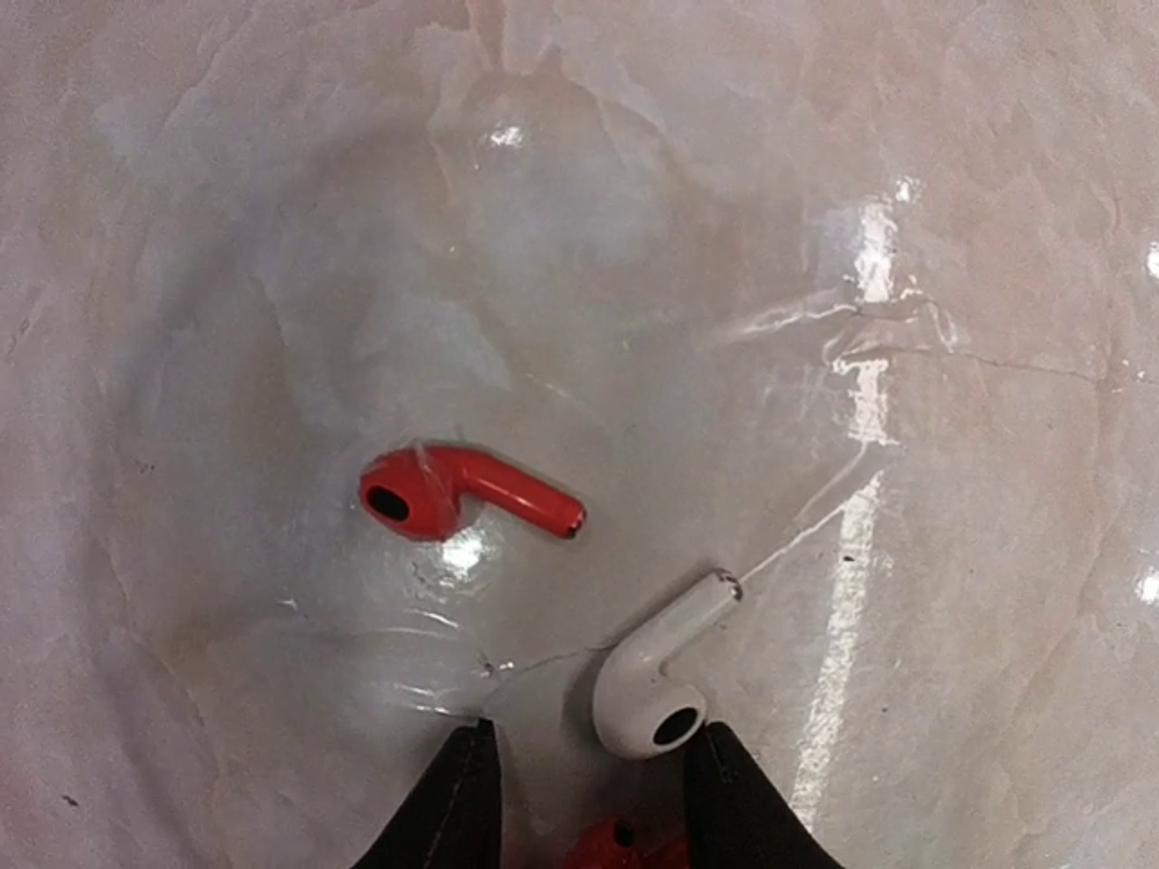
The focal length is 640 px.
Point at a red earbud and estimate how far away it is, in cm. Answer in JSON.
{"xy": [411, 487], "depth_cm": 8.4}
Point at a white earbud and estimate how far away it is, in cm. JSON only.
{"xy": [645, 714], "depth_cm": 9.1}
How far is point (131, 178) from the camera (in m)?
0.101
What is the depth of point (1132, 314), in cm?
9.5
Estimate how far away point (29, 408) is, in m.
0.100
